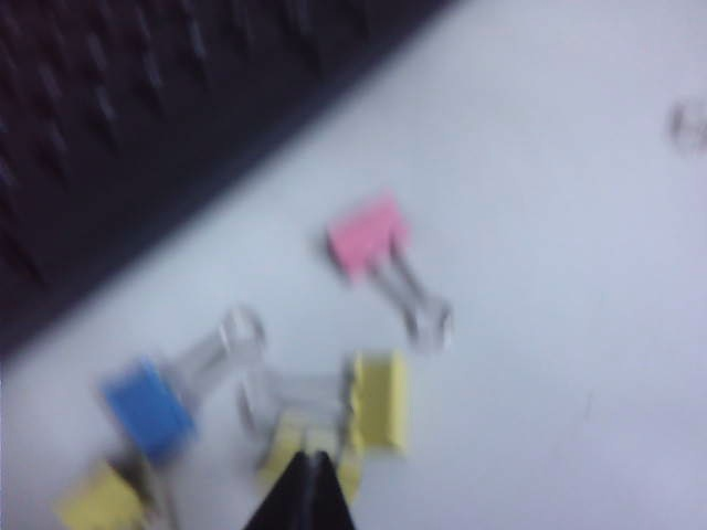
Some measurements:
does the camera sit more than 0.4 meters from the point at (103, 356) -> No.
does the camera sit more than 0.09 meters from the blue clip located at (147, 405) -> Yes.
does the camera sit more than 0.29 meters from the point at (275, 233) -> No.
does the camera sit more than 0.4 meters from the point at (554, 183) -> No.
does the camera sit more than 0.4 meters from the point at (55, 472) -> No.
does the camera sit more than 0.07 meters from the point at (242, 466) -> Yes.
